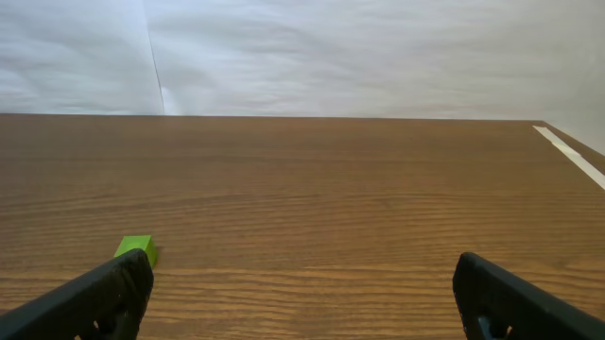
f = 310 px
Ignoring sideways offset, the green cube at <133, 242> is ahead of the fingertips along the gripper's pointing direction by 0.160m.
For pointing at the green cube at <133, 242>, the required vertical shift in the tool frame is down.
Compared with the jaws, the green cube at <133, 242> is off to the left.
